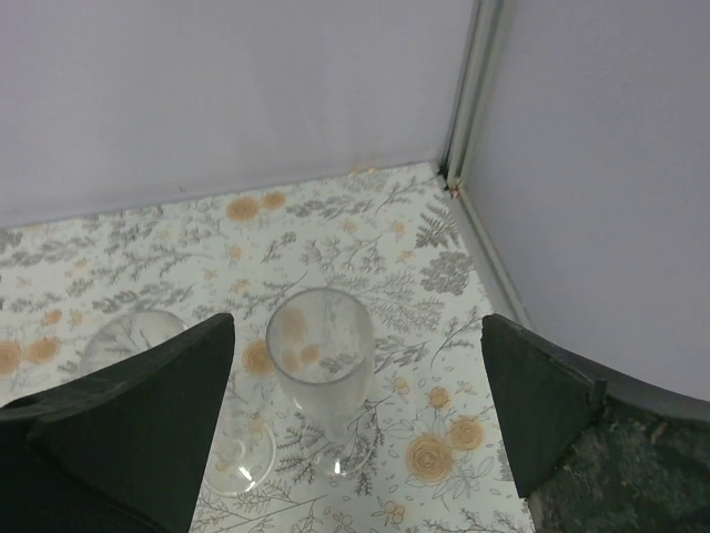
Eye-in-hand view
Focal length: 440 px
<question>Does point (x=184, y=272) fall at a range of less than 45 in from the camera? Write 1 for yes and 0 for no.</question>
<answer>1</answer>
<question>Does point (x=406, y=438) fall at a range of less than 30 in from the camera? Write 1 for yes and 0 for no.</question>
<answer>1</answer>
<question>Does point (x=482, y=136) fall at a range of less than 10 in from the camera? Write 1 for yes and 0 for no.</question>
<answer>0</answer>
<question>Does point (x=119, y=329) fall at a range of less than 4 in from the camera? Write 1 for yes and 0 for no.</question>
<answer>0</answer>
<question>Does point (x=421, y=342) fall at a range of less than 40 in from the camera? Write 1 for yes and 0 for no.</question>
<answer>1</answer>
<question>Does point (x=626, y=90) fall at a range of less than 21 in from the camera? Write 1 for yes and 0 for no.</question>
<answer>1</answer>
